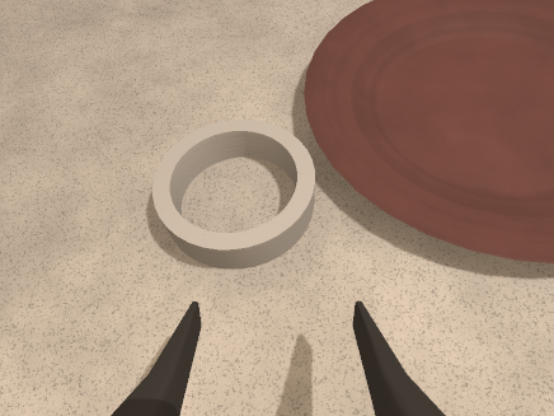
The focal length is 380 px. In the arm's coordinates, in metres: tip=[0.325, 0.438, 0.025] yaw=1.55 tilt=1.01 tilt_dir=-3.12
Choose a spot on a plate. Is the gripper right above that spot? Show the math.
Plate: pixel (505, 117)
Where the gripper would land, going straight down: (282, 342)
Error right in the image ≈ 0.151 m
Error up in the image ≈ 0.150 m
Image right, in the arm's axes = (cos(yaw), sin(yaw)) = (cos(1.55), sin(1.55)) = (0.021, 1.000)
Image up, in the arm's axes = (-sin(yaw), cos(yaw)) = (-1.000, 0.021)
Move = error right · image right + error up · image up = 0.151 · (0.021, 1.000) + 0.150 · (-1.000, 0.021) = (-0.147, 0.154) m
Target = tip + move = (0.325, 0.438) + (-0.147, 0.154) = (0.178, 0.592) m
Distance to move = √((-0.147)² + 0.154²) = 0.213 m
Lined up (within 0.02 m)? 0.213 ≥ 0.02, so no
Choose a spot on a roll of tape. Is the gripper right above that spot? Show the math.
Roll of tape: pixel (220, 149)
Where the gripper would land, going straight down: (282, 342)
Error right in the image ≈ -0.041 m
Error up in the image ≈ 0.127 m
Image right, in the arm's axes = (cos(yaw), sin(yaw)) = (cos(1.55), sin(1.55)) = (0.021, 1.000)
Image up, in the arm's axes = (-sin(yaw), cos(yaw)) = (-1.000, 0.021)
Move = error right · image right + error up · image up = -0.041 · (0.021, 1.000) + 0.127 · (-1.000, 0.021) = (-0.128, -0.038) m
Target = tip + move = (0.325, 0.438) + (-0.128, -0.038) = (0.197, 0.400) m
Distance to move = √((-0.128)² + (-0.038)²) = 0.134 m
Lined up (within 0.02 m)? 0.134 ≥ 0.02, so no
